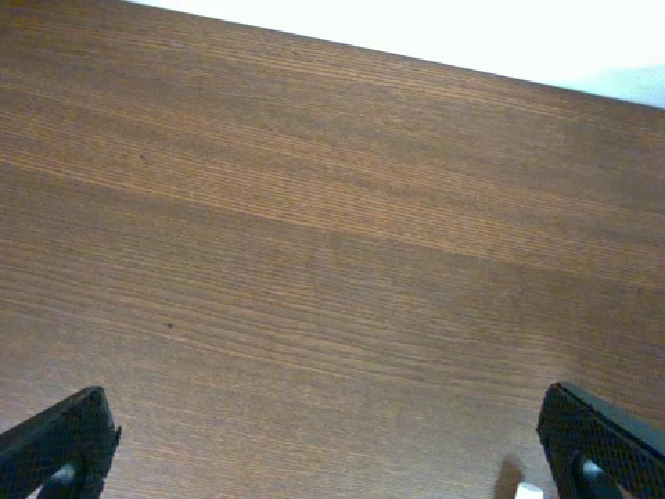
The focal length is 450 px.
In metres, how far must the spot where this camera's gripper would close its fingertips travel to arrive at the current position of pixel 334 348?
0.243

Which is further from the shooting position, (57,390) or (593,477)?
(57,390)

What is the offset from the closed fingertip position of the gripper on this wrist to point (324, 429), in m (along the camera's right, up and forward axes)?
(-0.005, -0.097, 0.232)

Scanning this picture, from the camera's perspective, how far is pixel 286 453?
0.323 meters

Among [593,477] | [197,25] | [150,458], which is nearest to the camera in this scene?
[593,477]

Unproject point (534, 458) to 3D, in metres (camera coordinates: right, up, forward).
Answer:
(0.150, -0.155, 0.331)

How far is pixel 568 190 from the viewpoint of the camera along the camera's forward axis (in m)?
0.357

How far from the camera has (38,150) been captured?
341 mm

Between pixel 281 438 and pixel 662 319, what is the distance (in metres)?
0.307

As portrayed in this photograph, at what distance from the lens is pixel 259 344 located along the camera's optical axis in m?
0.332

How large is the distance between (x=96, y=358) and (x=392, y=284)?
0.224m

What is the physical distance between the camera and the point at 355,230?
34.6cm

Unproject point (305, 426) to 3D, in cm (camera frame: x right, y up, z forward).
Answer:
(-2.0, -12.9, 32.7)

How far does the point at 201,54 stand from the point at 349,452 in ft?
1.069

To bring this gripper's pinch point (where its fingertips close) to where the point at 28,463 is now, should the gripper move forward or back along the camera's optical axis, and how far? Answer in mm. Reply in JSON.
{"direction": "back", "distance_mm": 26}

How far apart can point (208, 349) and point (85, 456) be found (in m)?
0.251

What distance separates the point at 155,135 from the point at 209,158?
0.151 feet

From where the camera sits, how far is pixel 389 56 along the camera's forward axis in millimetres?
365

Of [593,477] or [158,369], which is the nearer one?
[593,477]

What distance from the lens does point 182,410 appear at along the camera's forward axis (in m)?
0.323

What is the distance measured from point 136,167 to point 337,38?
188 millimetres

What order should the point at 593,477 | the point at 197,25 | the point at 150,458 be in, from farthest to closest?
the point at 197,25, the point at 150,458, the point at 593,477

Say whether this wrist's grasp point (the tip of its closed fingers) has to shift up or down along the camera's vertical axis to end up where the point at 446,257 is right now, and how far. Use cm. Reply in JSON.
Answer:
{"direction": "up", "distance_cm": 2.8}

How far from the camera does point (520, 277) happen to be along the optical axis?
0.348 m

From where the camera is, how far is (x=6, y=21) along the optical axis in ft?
1.156

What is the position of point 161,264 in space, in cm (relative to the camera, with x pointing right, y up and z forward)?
(-12.8, -1.1, 33.6)

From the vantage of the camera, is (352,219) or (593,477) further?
(352,219)
